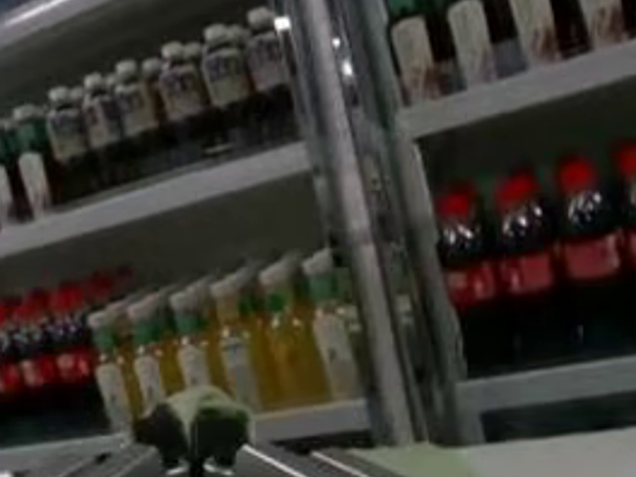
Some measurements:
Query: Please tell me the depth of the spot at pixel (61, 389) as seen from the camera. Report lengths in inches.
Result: ~49.1 inches
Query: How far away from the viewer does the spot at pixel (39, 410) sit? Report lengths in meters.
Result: ~1.266 meters
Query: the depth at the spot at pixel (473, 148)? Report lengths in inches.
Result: ~53.1 inches
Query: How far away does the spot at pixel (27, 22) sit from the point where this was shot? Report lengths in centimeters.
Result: ~124.8 centimeters
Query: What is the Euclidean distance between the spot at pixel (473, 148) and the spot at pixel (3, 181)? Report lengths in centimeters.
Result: ~77.2 centimeters
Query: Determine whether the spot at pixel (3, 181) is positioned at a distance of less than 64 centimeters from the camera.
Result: No
